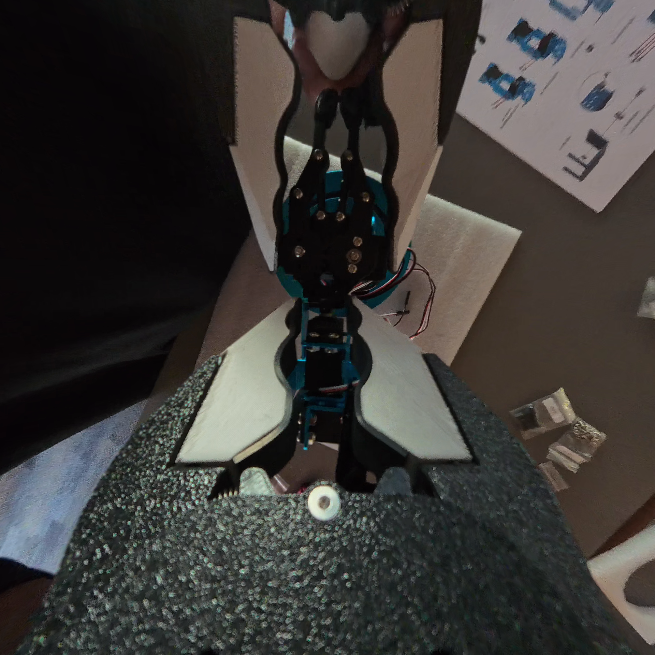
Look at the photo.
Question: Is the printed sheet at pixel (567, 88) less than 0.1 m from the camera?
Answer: no

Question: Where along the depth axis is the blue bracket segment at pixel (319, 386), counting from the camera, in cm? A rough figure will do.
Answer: Looks like 14 cm.

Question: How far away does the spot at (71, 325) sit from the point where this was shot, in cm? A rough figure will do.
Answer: Its depth is about 20 cm.

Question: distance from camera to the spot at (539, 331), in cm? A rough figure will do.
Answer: Maybe 30 cm.

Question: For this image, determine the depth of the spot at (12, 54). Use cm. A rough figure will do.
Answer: Close to 11 cm.

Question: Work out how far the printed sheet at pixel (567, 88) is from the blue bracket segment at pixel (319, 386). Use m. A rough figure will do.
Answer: 0.37 m

